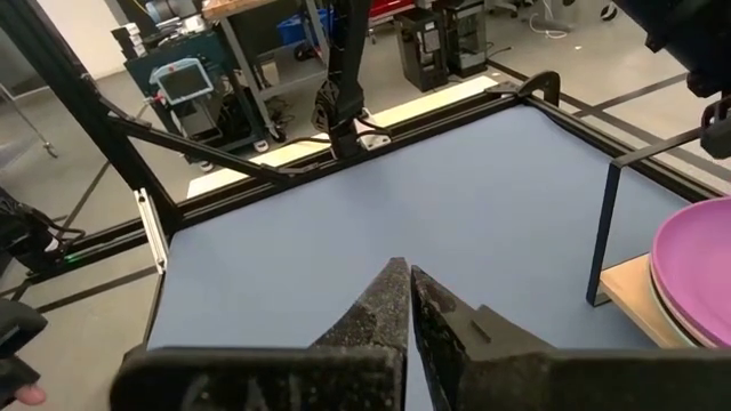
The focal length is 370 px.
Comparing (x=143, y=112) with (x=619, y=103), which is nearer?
(x=619, y=103)

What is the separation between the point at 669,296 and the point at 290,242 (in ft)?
1.533

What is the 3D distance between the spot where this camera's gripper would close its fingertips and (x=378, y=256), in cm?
41.2

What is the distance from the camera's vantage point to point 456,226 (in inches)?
20.70

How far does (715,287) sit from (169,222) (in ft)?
2.464

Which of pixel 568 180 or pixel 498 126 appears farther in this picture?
pixel 498 126

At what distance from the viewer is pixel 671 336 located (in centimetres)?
30.2

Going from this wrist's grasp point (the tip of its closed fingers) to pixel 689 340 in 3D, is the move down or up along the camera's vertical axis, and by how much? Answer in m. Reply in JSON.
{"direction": "down", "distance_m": 0.080}

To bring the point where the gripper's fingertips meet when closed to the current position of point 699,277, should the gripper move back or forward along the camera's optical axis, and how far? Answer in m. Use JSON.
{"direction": "forward", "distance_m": 0.191}

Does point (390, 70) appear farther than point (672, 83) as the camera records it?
Yes

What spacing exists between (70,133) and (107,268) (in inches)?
124.47

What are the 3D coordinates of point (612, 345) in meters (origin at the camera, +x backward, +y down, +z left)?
(-0.352, 0.133, -0.236)

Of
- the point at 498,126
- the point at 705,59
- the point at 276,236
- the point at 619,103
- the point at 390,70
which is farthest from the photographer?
the point at 390,70

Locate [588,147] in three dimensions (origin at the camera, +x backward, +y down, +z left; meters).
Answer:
(-0.586, -0.096, -0.353)

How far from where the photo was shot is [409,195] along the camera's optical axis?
0.606 m

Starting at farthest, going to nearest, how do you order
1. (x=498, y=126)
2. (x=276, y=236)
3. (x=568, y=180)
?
1. (x=498, y=126)
2. (x=276, y=236)
3. (x=568, y=180)

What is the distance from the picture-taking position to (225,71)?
251.3cm

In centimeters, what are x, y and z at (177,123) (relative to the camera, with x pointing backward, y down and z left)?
(-255.2, -58.3, 132.1)

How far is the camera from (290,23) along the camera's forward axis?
2.846m

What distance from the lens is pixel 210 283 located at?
0.555 meters

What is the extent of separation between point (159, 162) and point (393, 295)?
3235 millimetres

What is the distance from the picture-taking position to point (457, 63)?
2.850 m

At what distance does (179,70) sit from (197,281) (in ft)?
7.148

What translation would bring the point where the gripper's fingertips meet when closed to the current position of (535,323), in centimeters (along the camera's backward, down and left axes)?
(-27.9, 10.4, -16.6)

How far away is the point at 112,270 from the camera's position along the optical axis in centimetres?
217.3

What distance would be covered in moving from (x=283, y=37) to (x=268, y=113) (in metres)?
0.634

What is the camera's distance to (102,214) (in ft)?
8.623
